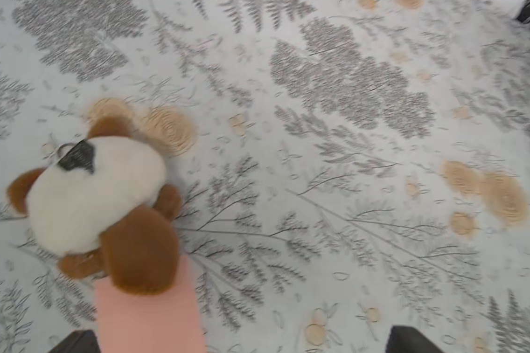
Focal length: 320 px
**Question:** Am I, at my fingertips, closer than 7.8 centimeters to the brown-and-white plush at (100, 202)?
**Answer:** no

